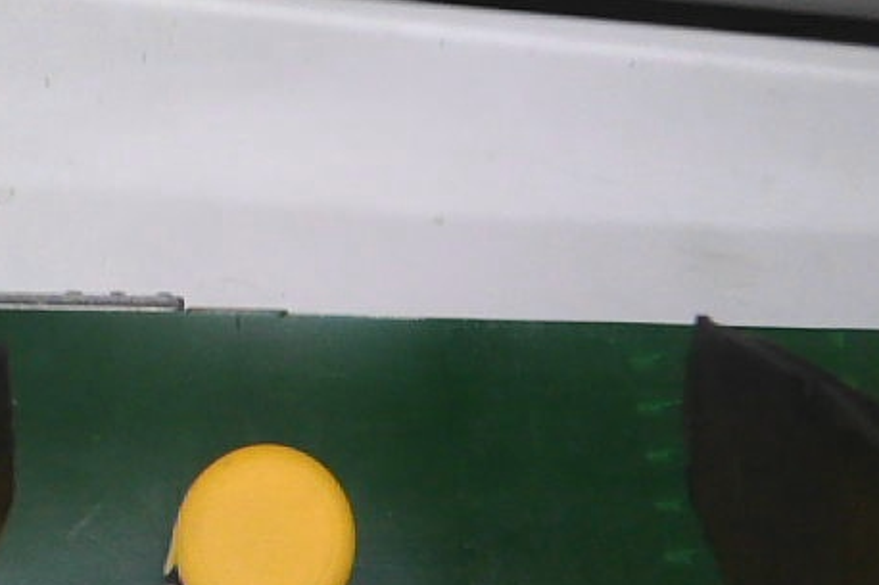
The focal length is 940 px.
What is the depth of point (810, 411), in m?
0.08
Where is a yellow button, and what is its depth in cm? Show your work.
Location: (265, 539)
Opposite edges: (173, 523), (354, 566)
Apparent size = sqrt((354 - 173)**2 + (566 - 523)**2) = 186 px
Real size ~ 4.0 cm
Distance from the camera = focal length * real size / apparent size = 940 * 4.0 / 186 = 20.2 cm
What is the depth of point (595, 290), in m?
0.39
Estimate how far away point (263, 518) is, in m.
0.20
